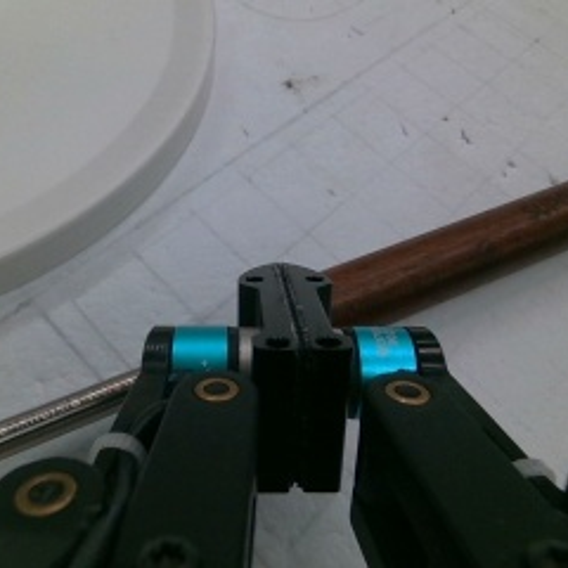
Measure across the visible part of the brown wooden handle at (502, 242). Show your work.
Real span: about 1.7 cm
Opposite edges: (490, 209), (512, 269)
Apparent span = sqrt((512 - 490)^2 + (269 - 209)^2) = 64 px
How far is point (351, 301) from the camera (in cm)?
10.7
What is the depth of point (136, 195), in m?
0.13
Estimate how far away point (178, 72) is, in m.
0.15
